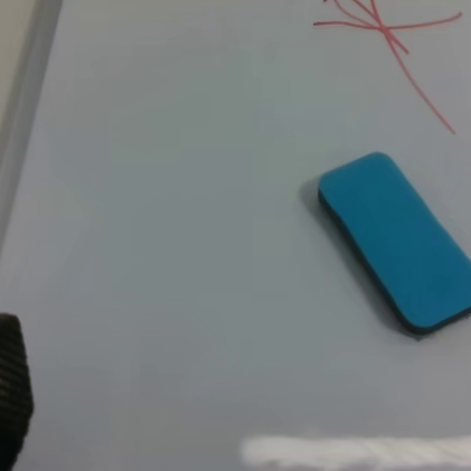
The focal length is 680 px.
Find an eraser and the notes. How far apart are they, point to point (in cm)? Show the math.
Eraser: at (403, 243), depth: about 36.9 cm
Notes: at (387, 36), depth: about 44.9 cm
Offset across the image: about 13.1 cm
Depth offset = 44.9 - 36.9 = 8.0 cm
Straight-line distance = sqrt(offset across the image^2 + depth offset^2) = sqrt(13.1^2 + 8.0^2) = 15.3 cm
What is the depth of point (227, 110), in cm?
43.2
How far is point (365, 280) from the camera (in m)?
0.376
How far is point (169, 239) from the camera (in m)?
0.396
